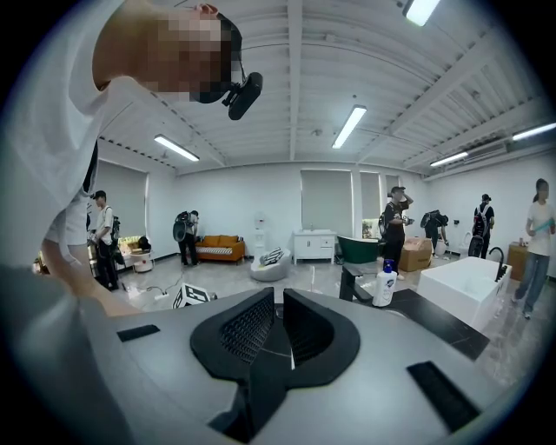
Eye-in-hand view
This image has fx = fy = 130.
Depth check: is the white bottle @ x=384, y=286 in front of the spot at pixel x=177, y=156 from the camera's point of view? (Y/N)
Y

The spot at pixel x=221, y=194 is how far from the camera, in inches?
140.5in

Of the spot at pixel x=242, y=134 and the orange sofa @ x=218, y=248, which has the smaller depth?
The spot at pixel x=242, y=134

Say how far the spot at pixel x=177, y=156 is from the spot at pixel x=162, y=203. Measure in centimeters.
149.0cm

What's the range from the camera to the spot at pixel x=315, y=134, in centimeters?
190.4cm

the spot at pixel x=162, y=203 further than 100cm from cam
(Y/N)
Y

